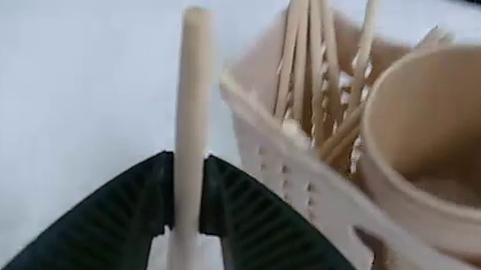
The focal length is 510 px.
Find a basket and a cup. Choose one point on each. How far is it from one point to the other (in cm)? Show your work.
Basket: at (323, 192), depth ≈ 23.6 cm
Cup: at (463, 162), depth ≈ 24.2 cm
Offset in the image plane ≈ 6.8 cm
Depth offset = 24.2 - 23.6 = 0.6 cm
Distance = sqrt(offset in the image plane^2 + depth offset^2) = sqrt(6.8^2 + 0.6^2) = 6.8 cm
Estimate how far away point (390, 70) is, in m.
0.206
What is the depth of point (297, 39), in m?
0.267
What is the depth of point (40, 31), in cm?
54.6
